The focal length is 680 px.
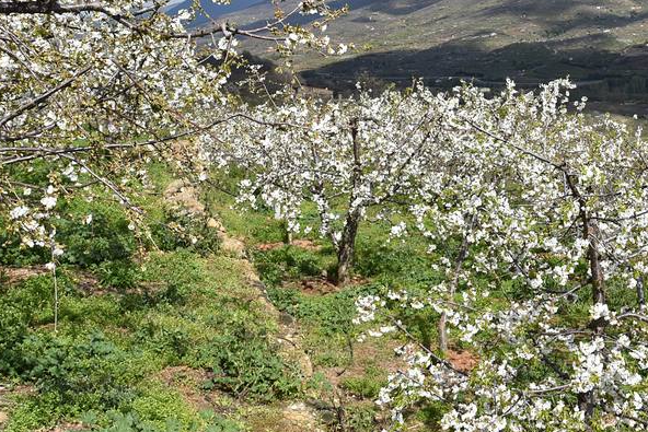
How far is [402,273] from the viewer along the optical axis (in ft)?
74.1

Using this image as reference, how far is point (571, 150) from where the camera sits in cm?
1963

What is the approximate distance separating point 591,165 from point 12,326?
10179mm

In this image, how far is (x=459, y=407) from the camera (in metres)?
12.6

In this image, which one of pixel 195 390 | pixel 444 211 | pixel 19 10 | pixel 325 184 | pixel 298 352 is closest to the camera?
pixel 19 10

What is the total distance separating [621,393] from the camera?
11251mm

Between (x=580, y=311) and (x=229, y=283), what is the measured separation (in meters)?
10.3

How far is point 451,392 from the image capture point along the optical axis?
12.0m

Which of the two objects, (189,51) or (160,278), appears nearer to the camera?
(189,51)

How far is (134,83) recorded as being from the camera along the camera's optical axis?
716 centimetres

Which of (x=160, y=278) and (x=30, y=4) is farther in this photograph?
(x=160, y=278)

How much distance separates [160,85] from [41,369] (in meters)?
5.52

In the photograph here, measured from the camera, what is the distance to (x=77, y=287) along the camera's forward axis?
53.1 feet

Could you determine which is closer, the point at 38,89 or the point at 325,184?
the point at 38,89

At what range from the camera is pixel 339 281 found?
22.5 meters

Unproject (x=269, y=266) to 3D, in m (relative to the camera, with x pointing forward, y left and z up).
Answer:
(23.86, 1.59, -1.53)

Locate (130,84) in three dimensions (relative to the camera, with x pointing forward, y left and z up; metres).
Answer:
(7.59, 1.97, 1.42)

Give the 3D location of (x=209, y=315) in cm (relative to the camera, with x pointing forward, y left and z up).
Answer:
(1603, 230, -203)

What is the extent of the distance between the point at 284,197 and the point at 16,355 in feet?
33.6

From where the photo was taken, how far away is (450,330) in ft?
61.0

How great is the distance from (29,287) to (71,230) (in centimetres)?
387

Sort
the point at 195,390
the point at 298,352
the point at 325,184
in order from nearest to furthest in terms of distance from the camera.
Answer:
the point at 195,390 < the point at 298,352 < the point at 325,184

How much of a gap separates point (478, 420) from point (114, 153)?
21.7 ft
